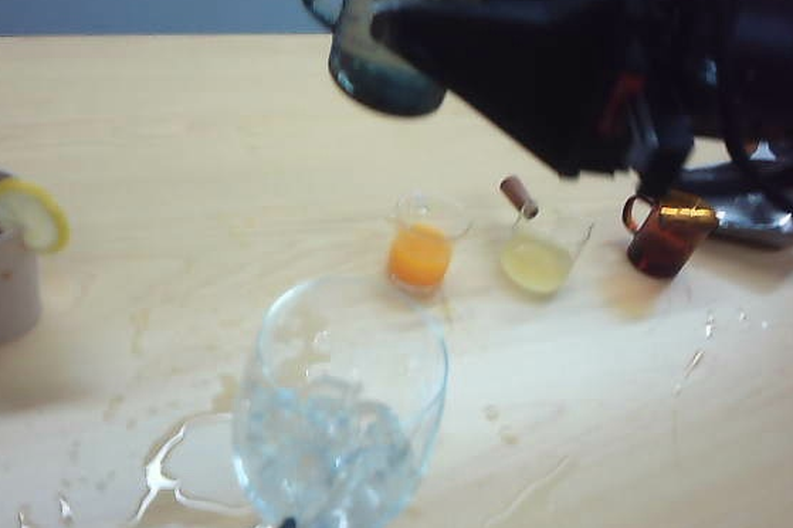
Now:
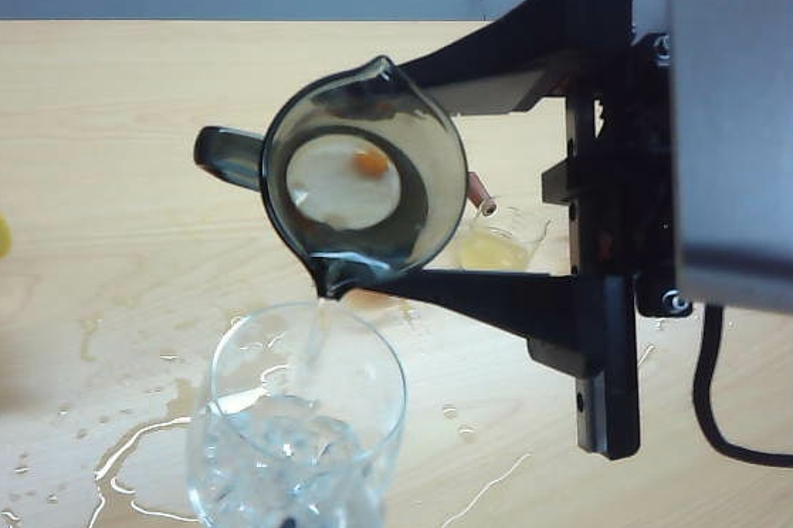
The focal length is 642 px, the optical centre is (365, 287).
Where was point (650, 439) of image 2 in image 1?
[697, 447]
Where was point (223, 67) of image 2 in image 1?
[269, 77]
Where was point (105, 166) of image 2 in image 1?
[156, 171]
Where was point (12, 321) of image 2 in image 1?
[66, 316]
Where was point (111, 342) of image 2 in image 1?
[160, 338]
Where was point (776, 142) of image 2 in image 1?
out of view
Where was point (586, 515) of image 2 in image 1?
[632, 522]
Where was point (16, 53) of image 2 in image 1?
[73, 64]
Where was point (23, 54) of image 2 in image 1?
[79, 65]
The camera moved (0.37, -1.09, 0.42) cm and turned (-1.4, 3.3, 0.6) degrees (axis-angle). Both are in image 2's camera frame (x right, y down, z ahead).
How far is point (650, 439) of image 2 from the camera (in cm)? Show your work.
In image 1: (697, 447)
Lens distortion: small
Without the rotation = (697, 447) rotated by (1.4, -3.3, -0.6) degrees = (651, 423)
Disparity in y = 423 - 439 = -16 px
Pixels from centre = 423 - 287 = 136 px
Depth = (focal length × move down - pixels from centre × move ahead) / disparity = (642 × (-1.09) - 136 × 0.42) / (-16) = (-699.78 - 57.12) / (-16) = -756.9 / (-16) = 47.3 cm
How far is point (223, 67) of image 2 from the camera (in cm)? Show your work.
In image 1: (269, 77)
Lens distortion: small
Without the rotation = (269, 77) rotated by (1.4, -3.3, -0.6) degrees = (228, 58)
Disparity in y = 58 - 67 = -9 px, too small to triangulate
Depth ≈ 70.6 cm
